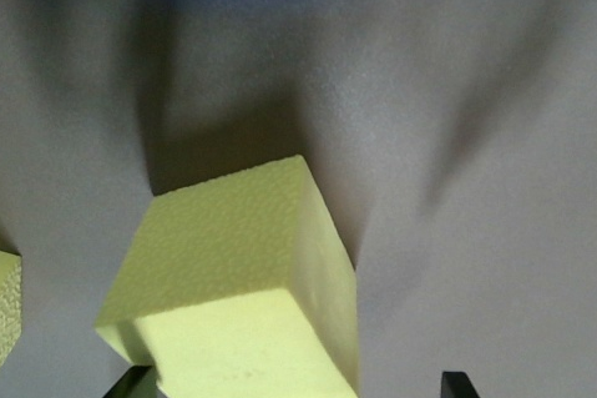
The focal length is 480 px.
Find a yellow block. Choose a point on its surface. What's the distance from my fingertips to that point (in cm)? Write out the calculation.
Where the fingertips would meet: pixel (300, 395), depth: about 16.4 cm
Yellow block: pixel (233, 293), depth: about 12.4 cm
Ahead = object depth - fingertip depth = 12.4 - 16.4 = -4.0 cm
Right of the fingertips: about -1.4 cm
Down from the fingertips: about -4.1 cm
Distance = sqrt(ahead^2 + right^2 + down^2) = sqrt((-4.0)^2 + (-1.4)^2 + (-4.1)^2) = 5.9 cm
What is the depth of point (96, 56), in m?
0.142
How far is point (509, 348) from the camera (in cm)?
23.7
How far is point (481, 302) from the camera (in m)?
0.214
